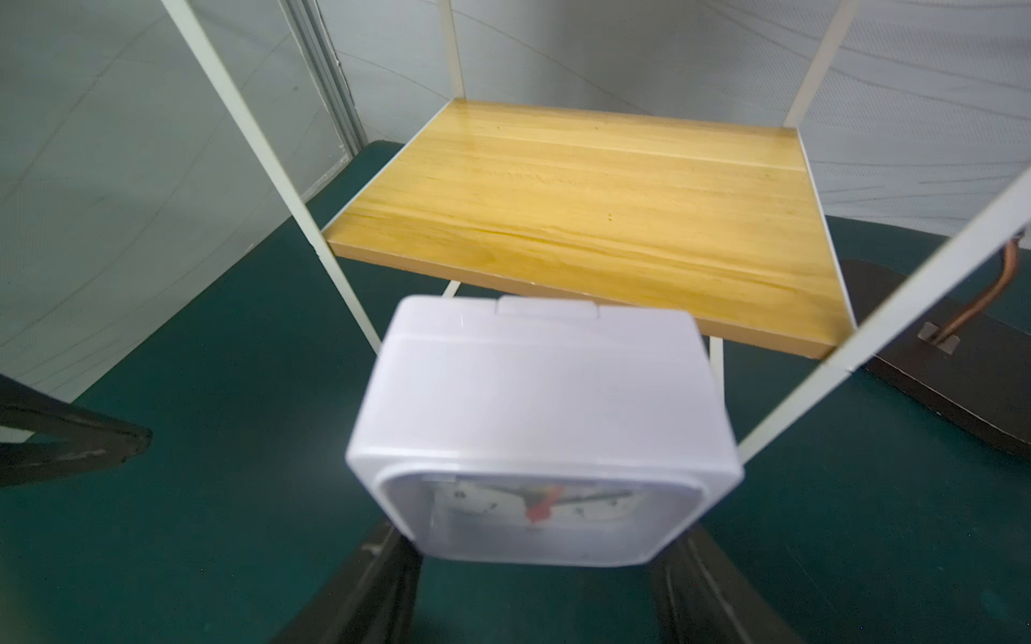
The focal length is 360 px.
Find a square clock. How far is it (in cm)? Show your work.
Position in the image: (571, 419)
Opposite edges: (356, 422), (734, 440)
Apparent size = sqrt((734 - 356)^2 + (440 - 422)^2) = 378 px
Real size: about 6.2 cm
Distance from the camera = focal length * real size / apparent size = 360 * 6.2 / 378 = 5.9 cm
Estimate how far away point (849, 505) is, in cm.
27.3
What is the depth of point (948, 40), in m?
0.332
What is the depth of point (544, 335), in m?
0.069
